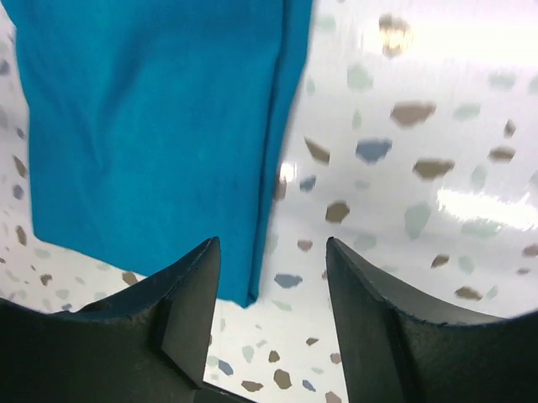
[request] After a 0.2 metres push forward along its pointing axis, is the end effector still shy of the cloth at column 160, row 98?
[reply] no
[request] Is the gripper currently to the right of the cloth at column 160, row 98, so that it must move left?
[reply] yes
